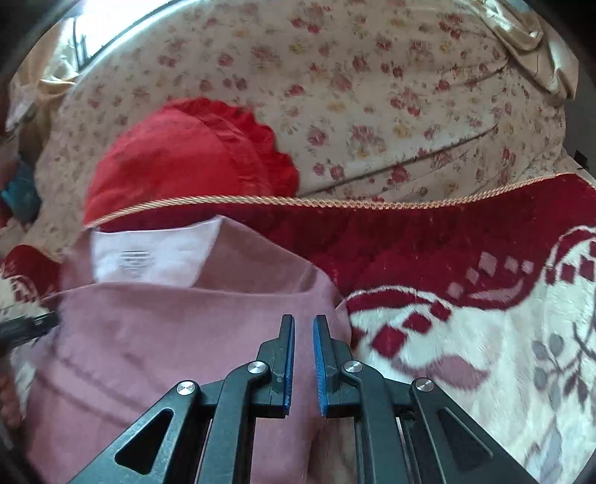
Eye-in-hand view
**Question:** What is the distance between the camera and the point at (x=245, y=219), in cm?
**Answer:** 21.2cm.

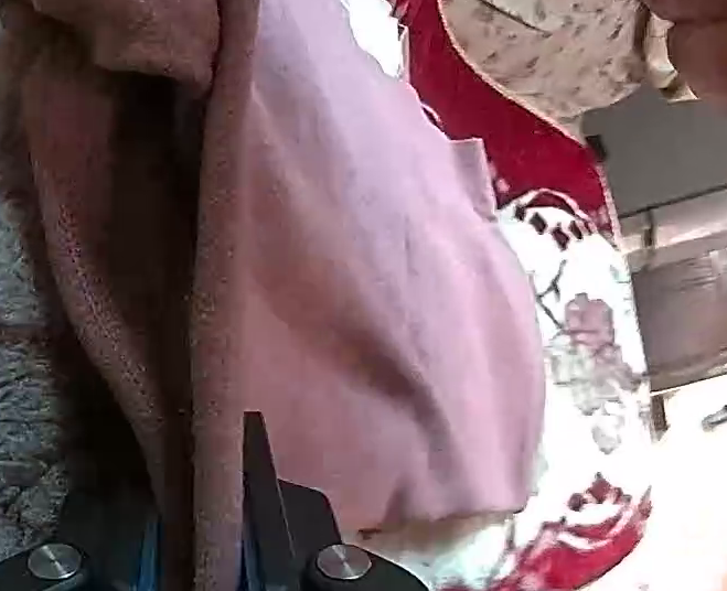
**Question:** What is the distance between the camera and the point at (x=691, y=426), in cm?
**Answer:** 423.3cm.

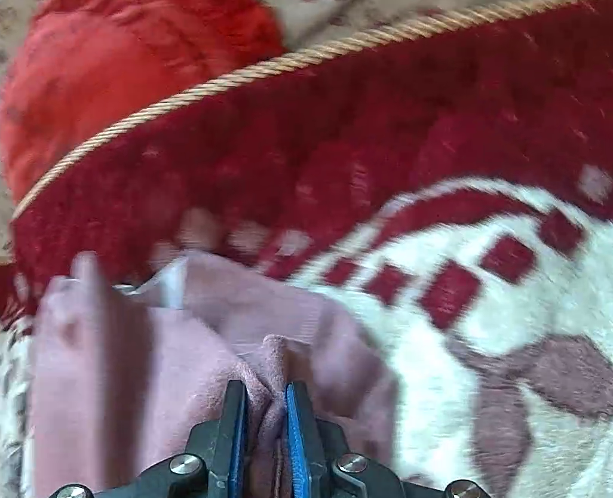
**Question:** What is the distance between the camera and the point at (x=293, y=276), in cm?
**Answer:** 19.4cm.

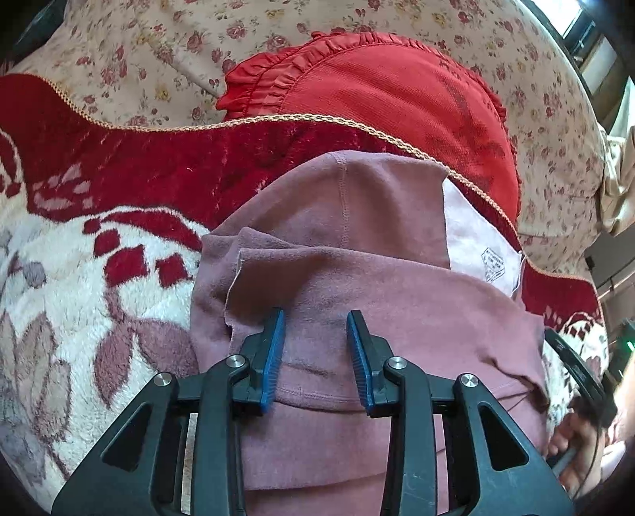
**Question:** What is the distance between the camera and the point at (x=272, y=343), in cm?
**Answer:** 9.0cm.

